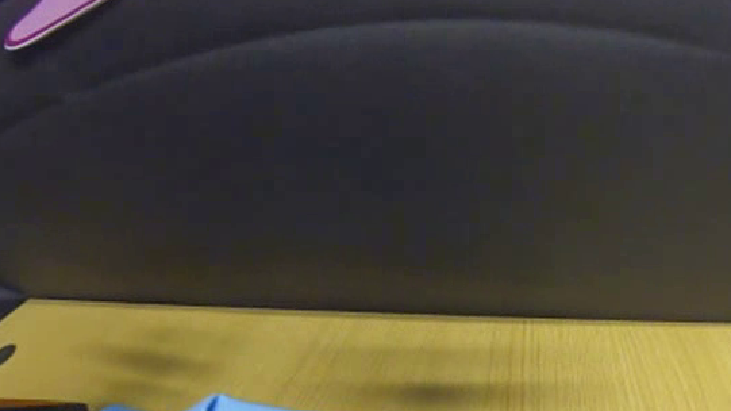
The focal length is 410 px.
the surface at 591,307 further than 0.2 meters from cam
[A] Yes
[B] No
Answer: [A] Yes
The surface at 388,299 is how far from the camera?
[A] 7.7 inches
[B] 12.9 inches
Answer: [B] 12.9 inches
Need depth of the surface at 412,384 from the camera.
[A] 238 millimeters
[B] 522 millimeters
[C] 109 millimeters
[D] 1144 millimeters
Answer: [A] 238 millimeters
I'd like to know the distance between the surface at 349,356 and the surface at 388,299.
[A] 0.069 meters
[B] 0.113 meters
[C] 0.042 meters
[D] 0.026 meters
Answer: [A] 0.069 meters
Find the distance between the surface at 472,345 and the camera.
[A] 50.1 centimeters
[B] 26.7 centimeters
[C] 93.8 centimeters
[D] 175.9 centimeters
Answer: [B] 26.7 centimeters
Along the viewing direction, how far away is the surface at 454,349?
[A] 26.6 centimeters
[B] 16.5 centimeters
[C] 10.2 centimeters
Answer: [A] 26.6 centimeters
